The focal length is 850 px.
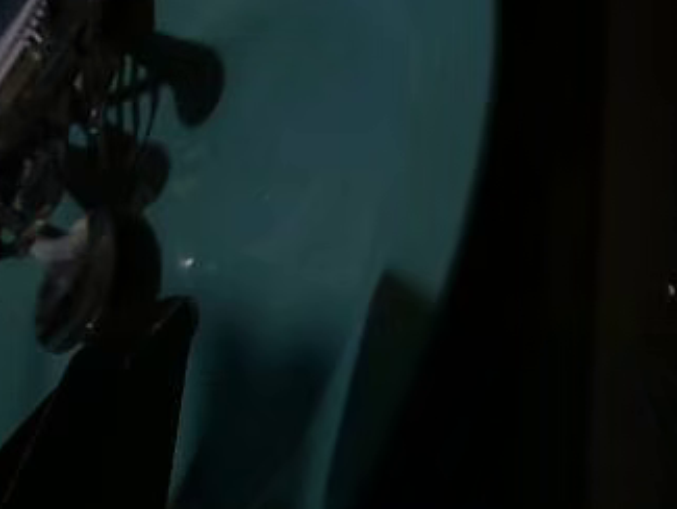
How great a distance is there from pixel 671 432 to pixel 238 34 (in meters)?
0.15

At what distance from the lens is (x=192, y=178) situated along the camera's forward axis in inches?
8.47

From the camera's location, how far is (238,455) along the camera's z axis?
5.90 inches

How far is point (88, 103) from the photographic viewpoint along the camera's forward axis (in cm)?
25.9

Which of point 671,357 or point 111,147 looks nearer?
point 671,357

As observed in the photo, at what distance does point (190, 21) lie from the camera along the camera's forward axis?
23.9cm

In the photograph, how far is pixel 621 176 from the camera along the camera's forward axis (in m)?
0.14

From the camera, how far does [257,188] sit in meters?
0.19

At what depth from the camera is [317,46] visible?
189mm

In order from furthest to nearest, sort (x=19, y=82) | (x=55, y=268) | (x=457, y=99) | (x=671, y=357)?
(x=19, y=82), (x=55, y=268), (x=457, y=99), (x=671, y=357)

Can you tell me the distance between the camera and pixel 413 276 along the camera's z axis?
0.12 metres

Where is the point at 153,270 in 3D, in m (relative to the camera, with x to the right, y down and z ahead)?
(-0.045, 0.003, 0.206)

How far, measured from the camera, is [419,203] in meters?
0.13

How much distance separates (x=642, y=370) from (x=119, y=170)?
0.17 metres

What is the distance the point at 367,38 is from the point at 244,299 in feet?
0.20

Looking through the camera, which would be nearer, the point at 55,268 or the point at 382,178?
the point at 382,178

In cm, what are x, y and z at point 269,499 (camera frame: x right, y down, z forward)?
(-1.0, 3.5, 12.6)

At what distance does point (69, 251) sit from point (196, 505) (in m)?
0.10

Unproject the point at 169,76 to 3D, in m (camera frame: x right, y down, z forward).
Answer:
(-0.049, -0.052, 0.241)

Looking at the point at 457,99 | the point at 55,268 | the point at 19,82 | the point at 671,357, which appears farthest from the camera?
the point at 19,82

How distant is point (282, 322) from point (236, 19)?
97 mm

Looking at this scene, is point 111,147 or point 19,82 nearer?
point 111,147

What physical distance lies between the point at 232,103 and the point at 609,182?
4.28 inches
